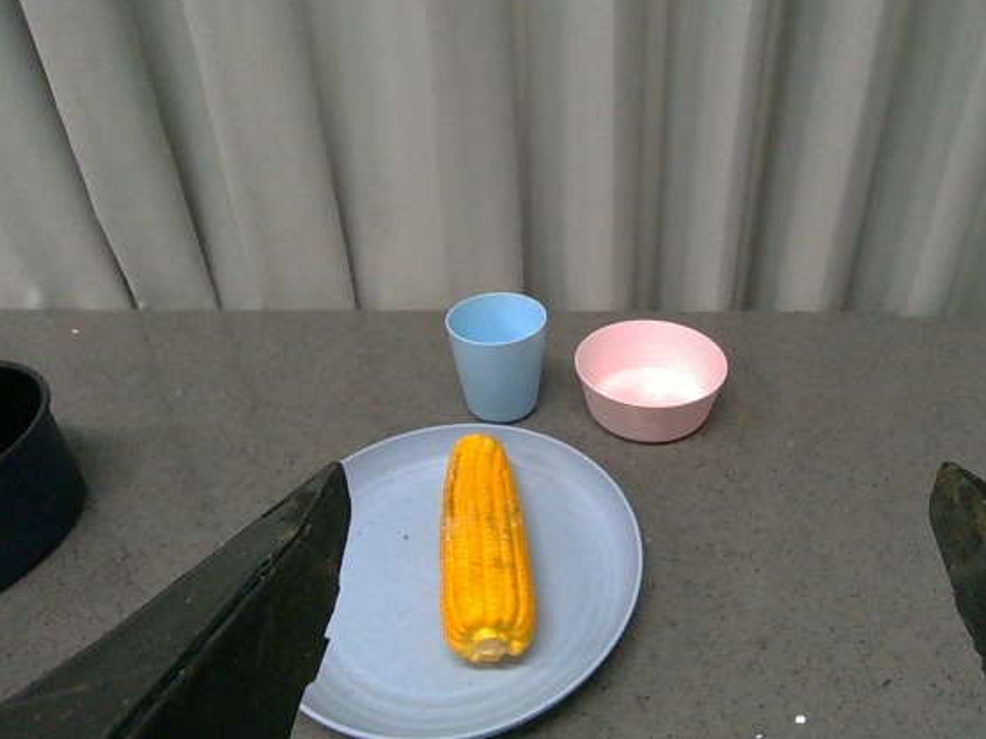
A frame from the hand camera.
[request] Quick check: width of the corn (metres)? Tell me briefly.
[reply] 0.049 m or so.
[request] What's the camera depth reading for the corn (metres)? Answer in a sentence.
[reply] The corn sits about 0.388 m away.
